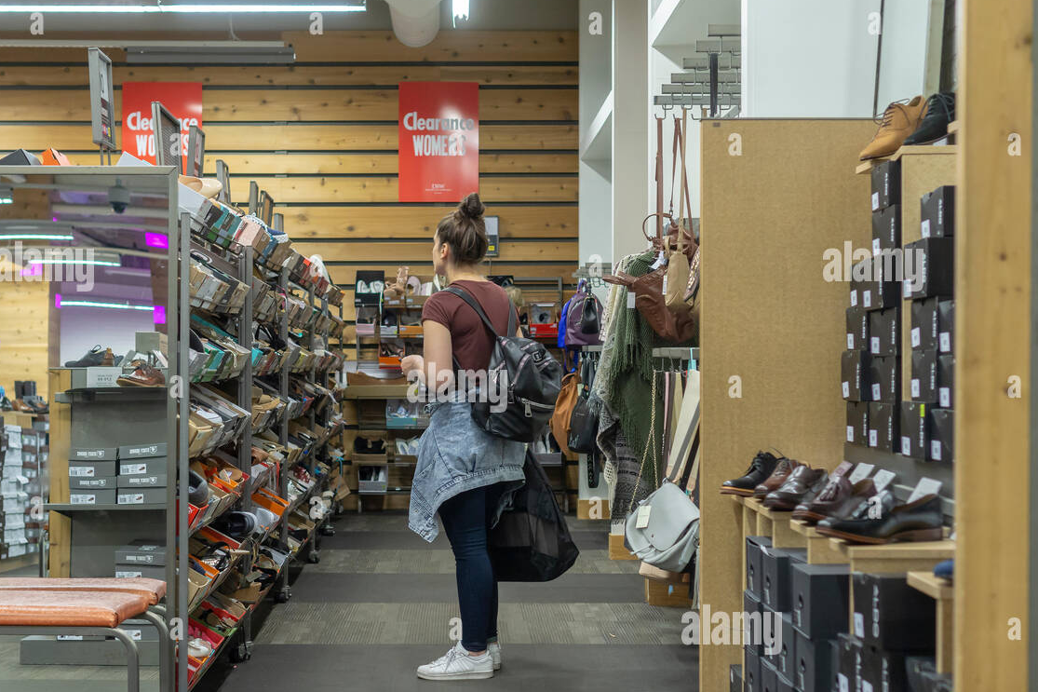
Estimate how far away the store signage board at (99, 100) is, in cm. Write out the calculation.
Edges: (98, 48), (104, 150)
Physical size ≈ 32.3 cm
Size in pixels = √((104 − 98)² + (150 − 48)²) = 102 px
Focal length ≈ 1040 px
Depth = focal length × physical size ÷ size in pixels = 1040 × 32.3 ÷ 102 = 329.3 cm
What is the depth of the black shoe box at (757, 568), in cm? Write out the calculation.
Edges: (763, 536), (754, 594)
Physical size ≈ 14.0 cm
Size in pixels = √((763 − 754)² + (594 − 536)²) = 59 px
Depth = focal length × physical size ÷ size in pixels = 1040 × 14.0 ÷ 59 = 246.8 cm
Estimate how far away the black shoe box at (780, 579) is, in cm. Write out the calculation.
Edges: (782, 548), (782, 612)
Physical size ≈ 13.9 cm
Size in pixels = 612 − 548 = 64 px
Depth = focal length × physical size ÷ size in pixels = 1040 × 13.9 ÷ 64 = 225.9 cm
